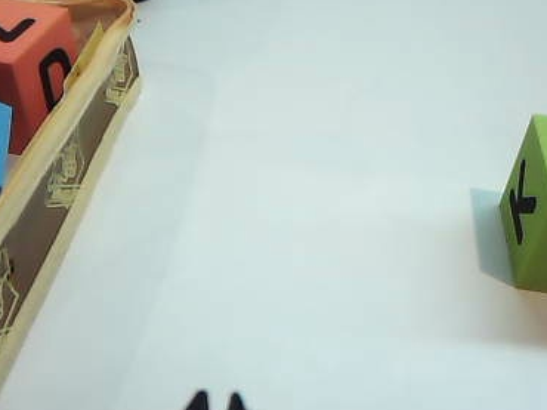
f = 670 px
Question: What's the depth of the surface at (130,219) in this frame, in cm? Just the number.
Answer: 28.7

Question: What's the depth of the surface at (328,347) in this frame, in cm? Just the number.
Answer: 24.5

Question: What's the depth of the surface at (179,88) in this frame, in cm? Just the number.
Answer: 36.2

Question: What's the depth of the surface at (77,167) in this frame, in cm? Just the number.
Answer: 28.6

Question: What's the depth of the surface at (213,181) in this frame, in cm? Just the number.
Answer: 30.7

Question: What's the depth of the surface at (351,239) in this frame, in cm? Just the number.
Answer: 28.5

